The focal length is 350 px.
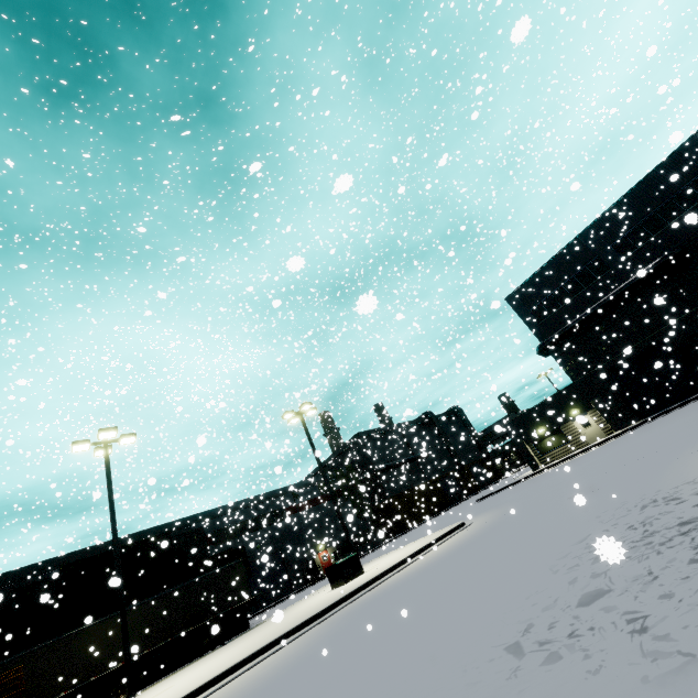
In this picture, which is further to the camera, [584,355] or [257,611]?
[257,611]

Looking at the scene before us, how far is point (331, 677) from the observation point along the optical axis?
592 cm

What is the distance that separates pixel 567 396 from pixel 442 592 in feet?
97.2

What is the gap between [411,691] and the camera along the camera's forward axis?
13.3 ft

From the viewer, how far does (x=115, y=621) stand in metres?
18.8

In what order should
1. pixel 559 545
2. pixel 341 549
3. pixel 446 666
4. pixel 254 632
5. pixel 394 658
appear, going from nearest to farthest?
pixel 446 666 → pixel 394 658 → pixel 559 545 → pixel 254 632 → pixel 341 549

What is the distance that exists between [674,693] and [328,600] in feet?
48.2

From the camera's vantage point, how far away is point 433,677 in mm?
4119

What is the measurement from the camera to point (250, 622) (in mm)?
29864

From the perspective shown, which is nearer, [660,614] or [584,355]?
[660,614]

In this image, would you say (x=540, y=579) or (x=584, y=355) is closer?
(x=540, y=579)

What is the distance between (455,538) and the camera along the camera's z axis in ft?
52.4

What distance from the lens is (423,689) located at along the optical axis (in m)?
3.96

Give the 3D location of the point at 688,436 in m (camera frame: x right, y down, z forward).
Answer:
(11.20, 2.90, 11.64)

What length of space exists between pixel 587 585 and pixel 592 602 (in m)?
0.63

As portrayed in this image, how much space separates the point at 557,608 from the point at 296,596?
3673 centimetres

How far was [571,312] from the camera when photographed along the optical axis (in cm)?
3133

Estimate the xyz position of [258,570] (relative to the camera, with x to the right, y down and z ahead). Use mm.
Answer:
(-9775, 23979, 38018)

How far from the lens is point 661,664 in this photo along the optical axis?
257cm

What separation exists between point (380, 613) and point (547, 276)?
107ft

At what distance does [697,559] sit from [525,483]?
89.5 ft

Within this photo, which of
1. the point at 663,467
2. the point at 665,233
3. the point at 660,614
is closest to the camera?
the point at 660,614

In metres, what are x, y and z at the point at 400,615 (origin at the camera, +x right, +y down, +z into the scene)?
(1.11, 5.79, 7.65)
